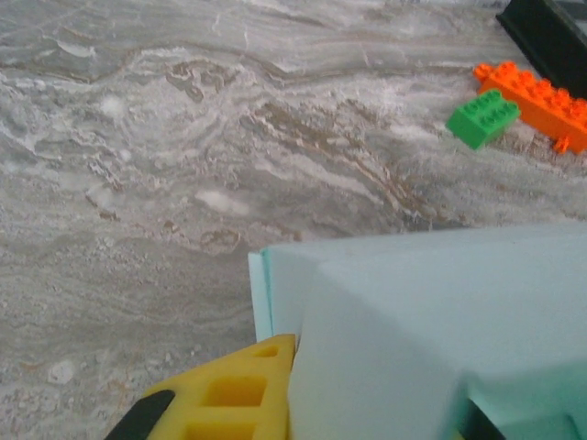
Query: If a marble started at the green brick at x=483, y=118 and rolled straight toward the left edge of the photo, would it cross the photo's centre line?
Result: Yes.
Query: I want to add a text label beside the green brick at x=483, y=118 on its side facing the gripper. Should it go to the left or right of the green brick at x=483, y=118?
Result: Left.
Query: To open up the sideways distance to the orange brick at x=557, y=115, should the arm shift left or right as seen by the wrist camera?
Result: Left.
